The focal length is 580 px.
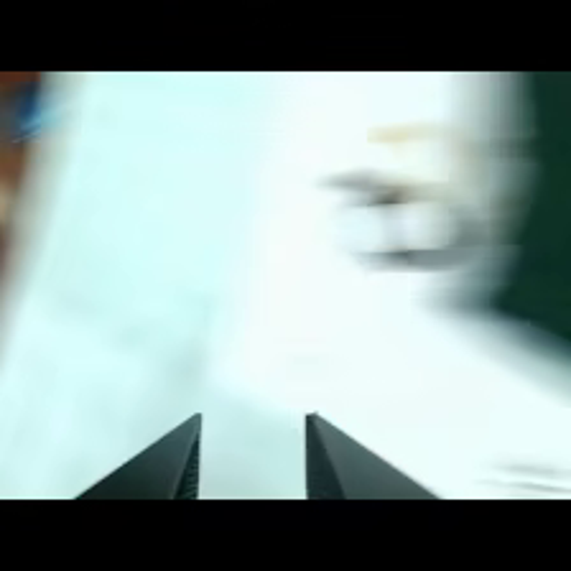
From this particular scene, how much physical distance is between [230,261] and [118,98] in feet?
0.78

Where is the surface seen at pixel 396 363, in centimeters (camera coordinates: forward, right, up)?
(35.8, 9.1, -2.7)

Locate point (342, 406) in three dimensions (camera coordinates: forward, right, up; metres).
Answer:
(0.370, 0.060, -0.056)

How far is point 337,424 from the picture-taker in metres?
0.37

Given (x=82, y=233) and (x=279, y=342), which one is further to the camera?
(x=82, y=233)

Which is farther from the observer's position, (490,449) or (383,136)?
(383,136)

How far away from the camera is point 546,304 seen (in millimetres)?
324

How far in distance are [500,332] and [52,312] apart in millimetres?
384

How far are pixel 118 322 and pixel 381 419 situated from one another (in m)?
0.24

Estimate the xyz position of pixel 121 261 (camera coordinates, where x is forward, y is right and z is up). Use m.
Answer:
(0.511, -0.111, 0.050)

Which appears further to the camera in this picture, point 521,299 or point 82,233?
point 82,233

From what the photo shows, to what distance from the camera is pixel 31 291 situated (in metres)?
0.56

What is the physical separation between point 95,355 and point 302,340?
0.20m

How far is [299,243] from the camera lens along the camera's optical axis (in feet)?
1.38

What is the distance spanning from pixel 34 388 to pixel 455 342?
0.37 meters

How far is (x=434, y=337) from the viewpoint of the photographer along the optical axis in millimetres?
350

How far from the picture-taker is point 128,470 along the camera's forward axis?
0.480 feet

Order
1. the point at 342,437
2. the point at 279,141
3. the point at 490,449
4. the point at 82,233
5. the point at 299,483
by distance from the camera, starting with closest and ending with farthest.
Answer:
1. the point at 342,437
2. the point at 490,449
3. the point at 299,483
4. the point at 279,141
5. the point at 82,233

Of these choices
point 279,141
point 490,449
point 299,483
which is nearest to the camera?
point 490,449

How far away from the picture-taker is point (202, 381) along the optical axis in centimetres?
43.6

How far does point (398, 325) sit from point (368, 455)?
216 millimetres

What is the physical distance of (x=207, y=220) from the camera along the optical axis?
0.47 metres

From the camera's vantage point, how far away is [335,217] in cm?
41.2
